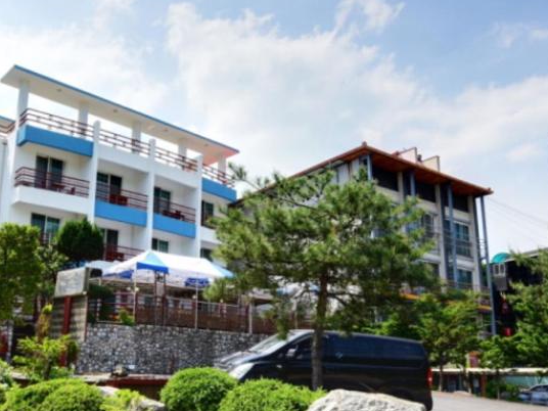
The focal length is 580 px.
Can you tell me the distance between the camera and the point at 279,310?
11.3m

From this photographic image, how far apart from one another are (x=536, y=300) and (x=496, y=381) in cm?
349

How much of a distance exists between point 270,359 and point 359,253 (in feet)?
8.82

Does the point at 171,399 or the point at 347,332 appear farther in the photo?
the point at 347,332

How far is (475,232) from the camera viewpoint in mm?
38876

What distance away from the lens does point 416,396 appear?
40.7 ft

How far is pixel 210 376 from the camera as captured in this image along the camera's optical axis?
272 inches

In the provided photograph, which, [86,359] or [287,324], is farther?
[86,359]

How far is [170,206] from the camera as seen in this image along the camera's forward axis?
3098cm

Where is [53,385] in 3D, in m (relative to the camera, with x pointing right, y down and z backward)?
(-2.56, 2.11, -6.41)

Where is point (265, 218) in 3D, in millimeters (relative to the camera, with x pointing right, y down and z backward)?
(-179, 245, -10783)

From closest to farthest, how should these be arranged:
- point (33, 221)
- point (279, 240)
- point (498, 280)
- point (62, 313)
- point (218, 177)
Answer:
point (279, 240), point (62, 313), point (33, 221), point (218, 177), point (498, 280)

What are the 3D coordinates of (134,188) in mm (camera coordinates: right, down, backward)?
(-7215, -870, -29422)

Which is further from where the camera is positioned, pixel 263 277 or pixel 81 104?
pixel 81 104

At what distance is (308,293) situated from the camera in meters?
11.5

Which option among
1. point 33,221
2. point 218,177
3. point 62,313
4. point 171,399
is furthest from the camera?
point 218,177

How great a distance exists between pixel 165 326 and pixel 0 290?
22.4ft

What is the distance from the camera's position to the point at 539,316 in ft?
75.8

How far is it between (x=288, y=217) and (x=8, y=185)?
1832 centimetres

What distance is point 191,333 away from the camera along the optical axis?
1904 centimetres

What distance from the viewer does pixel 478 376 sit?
24114mm

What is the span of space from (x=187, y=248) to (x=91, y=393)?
972 inches

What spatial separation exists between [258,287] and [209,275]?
800 centimetres
